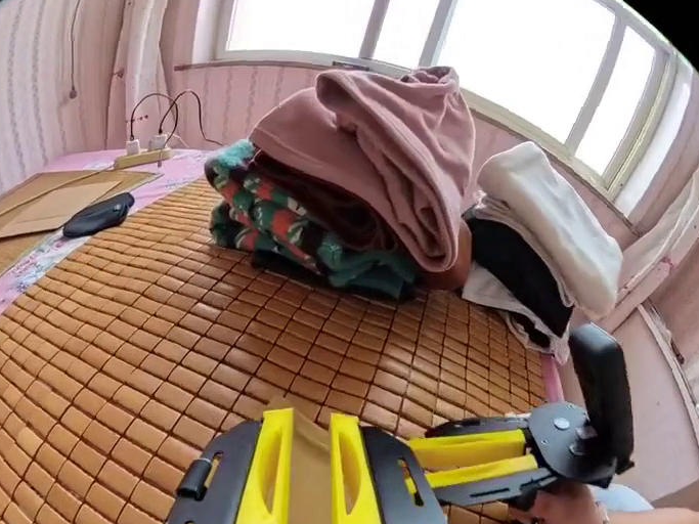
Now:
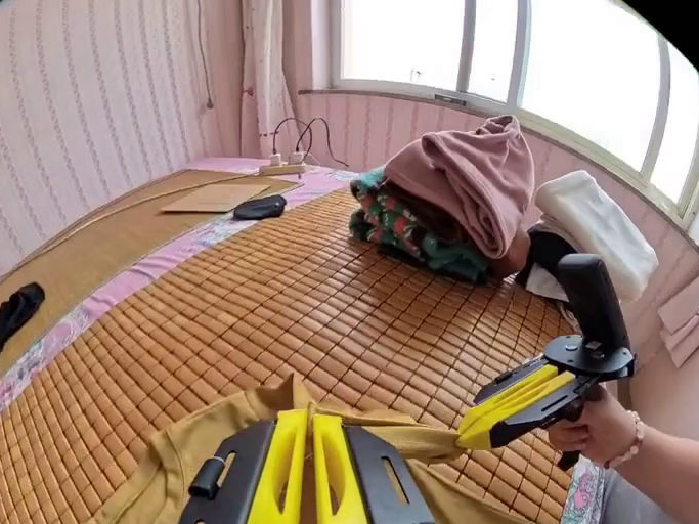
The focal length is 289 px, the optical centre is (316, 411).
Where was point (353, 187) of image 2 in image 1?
[208, 170]
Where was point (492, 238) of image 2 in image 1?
[435, 241]
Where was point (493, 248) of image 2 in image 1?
[436, 256]
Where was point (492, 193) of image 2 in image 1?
[434, 169]
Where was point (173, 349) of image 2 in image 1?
out of view
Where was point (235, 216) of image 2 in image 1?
[65, 234]
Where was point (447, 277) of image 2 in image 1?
[357, 296]
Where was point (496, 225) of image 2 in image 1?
[444, 220]
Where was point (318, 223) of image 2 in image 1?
[170, 228]
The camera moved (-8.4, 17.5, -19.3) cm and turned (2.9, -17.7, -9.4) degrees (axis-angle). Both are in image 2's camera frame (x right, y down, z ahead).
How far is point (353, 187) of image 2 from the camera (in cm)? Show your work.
In image 1: (208, 170)
Lens distortion: too large to triangulate
Depth by eye ≈ 56.7 cm
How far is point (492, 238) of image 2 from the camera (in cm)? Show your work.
In image 1: (435, 241)
Lens distortion: too large to triangulate
Depth by eye ≈ 43.8 cm
